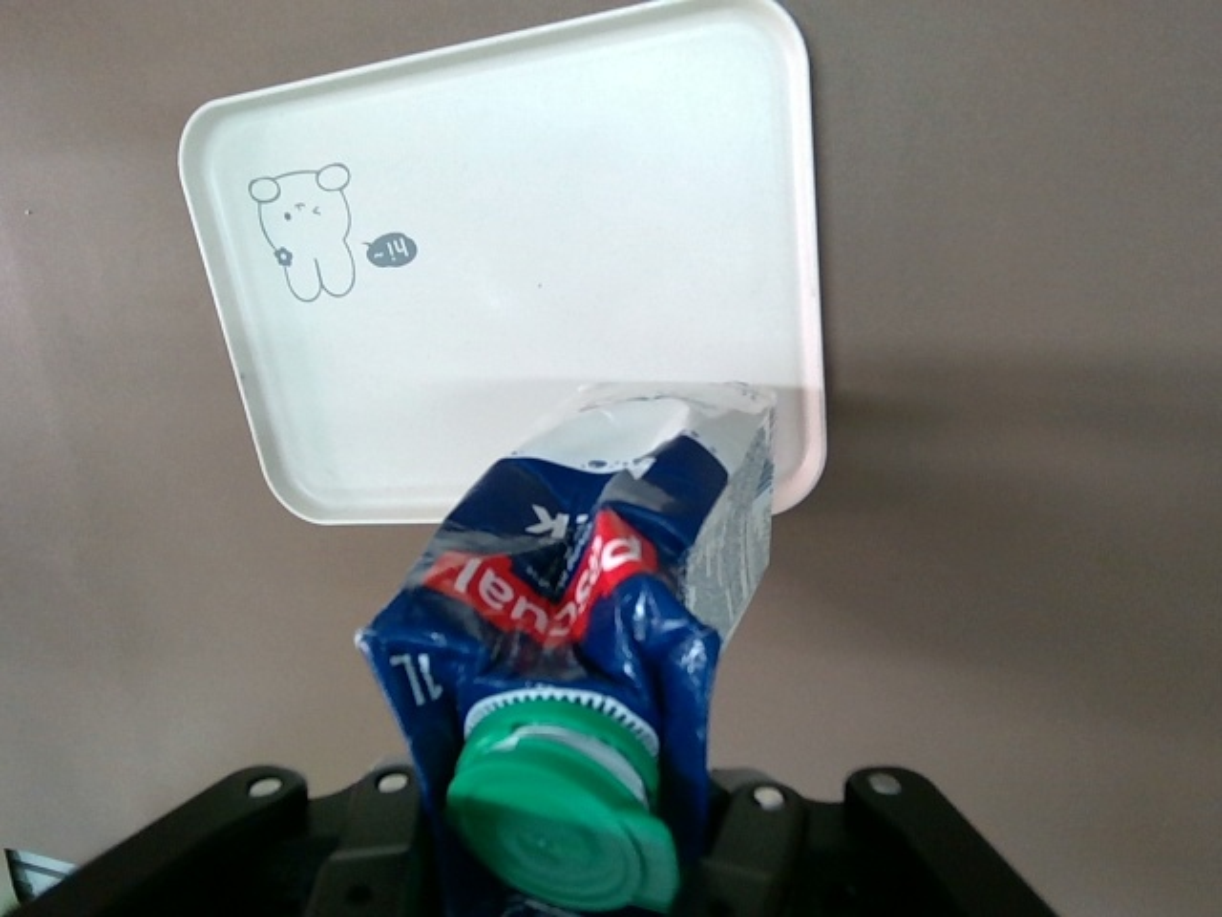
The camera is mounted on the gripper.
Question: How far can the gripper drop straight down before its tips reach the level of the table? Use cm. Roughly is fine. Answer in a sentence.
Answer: The fingertips are 21cm off the table.

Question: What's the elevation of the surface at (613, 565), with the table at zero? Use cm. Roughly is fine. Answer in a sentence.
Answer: Relative to the table, the height of the surface at (613, 565) is 25cm.

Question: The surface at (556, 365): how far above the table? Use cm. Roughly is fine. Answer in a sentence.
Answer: Measured up from the table, the surface at (556, 365) is at 0cm.

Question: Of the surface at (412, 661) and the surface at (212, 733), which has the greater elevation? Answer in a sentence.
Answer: Of the surface at (412, 661) and the surface at (212, 733), the surface at (412, 661) is higher.

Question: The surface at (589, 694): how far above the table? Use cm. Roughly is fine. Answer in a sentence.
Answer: Relative to the table, the height of the surface at (589, 694) is 26cm.

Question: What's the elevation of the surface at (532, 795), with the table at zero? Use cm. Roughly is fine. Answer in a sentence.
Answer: Measured up from the table, the surface at (532, 795) is at 27cm.

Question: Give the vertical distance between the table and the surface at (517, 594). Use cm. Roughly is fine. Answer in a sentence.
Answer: The surface at (517, 594) is 25cm above the table.

